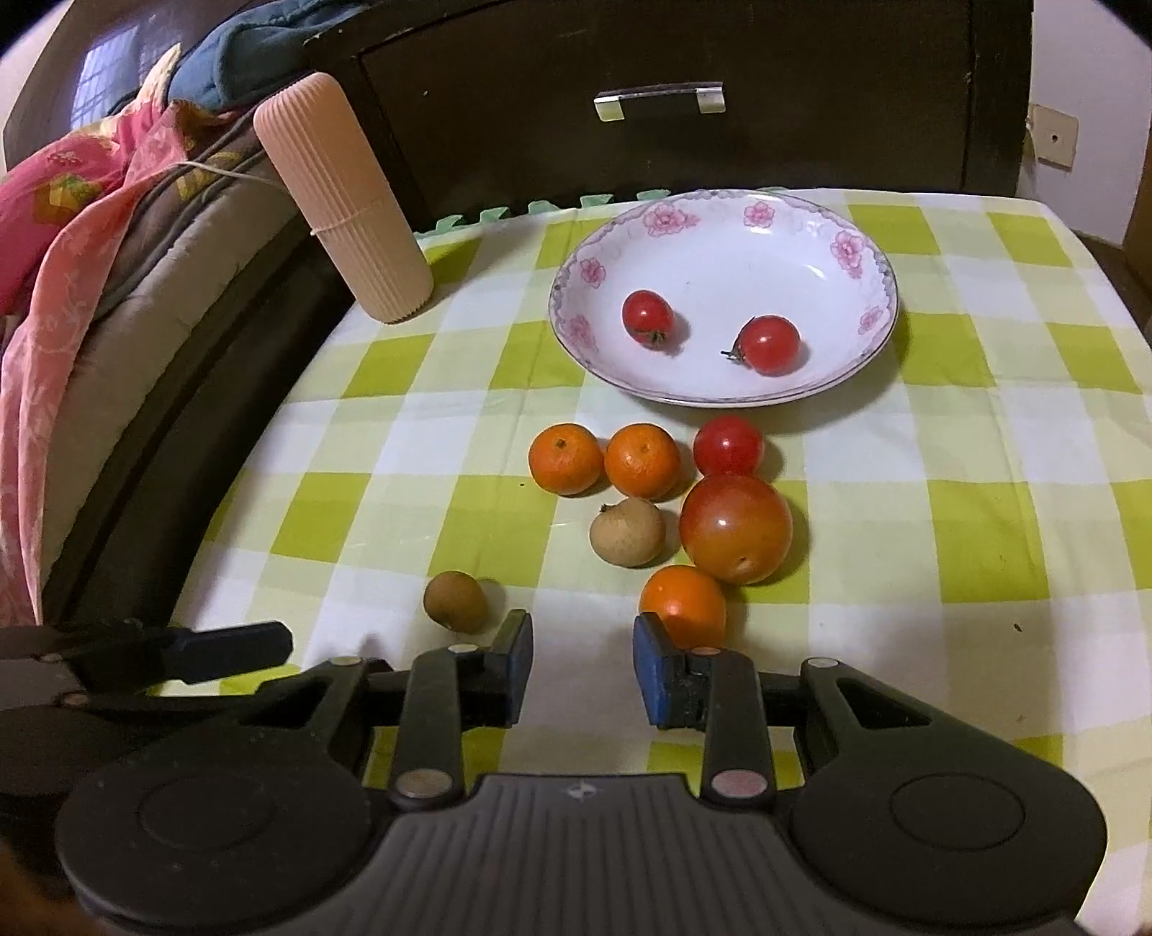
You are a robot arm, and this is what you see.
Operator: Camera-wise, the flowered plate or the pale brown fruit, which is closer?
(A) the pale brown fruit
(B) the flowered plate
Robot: A
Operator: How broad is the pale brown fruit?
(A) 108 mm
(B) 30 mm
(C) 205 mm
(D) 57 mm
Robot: B
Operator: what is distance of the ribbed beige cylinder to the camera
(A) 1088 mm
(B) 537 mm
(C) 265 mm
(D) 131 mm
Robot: C
